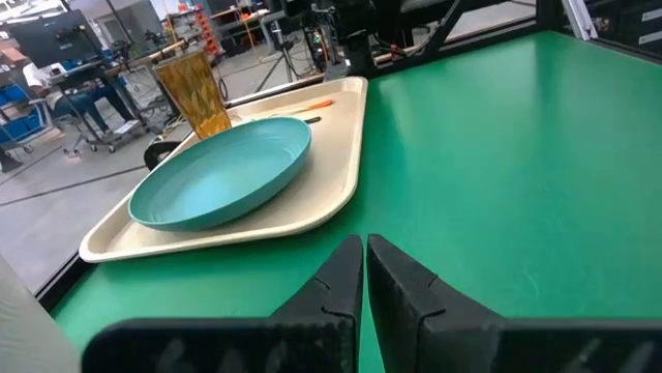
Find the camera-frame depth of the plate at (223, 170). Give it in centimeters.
around 56.1 cm
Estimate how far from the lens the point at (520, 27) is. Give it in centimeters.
around 80.9 cm
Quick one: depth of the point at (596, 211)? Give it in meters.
around 0.288 m
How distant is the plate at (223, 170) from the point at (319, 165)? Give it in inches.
around 6.8 in
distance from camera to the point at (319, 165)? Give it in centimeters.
around 50.1 cm
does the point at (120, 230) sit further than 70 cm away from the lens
no
